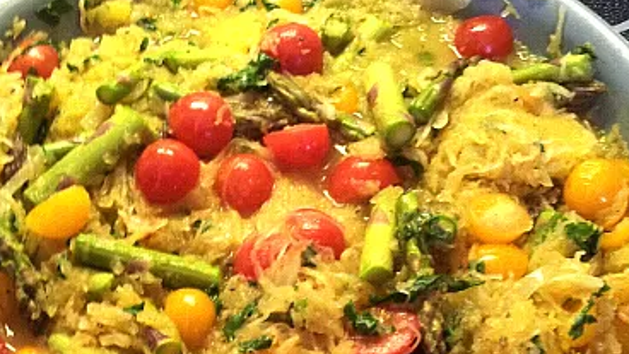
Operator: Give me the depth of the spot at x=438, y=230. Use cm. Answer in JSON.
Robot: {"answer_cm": 52.4}
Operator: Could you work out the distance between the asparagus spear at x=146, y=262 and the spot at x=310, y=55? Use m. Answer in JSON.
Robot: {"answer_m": 0.115}
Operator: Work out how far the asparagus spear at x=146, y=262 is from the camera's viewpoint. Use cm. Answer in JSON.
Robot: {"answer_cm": 54.3}
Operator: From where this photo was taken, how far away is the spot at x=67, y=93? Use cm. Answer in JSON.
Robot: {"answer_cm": 59.2}
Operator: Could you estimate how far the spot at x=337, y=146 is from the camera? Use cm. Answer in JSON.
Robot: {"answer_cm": 58.2}
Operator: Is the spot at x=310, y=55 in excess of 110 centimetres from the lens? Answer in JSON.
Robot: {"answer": false}
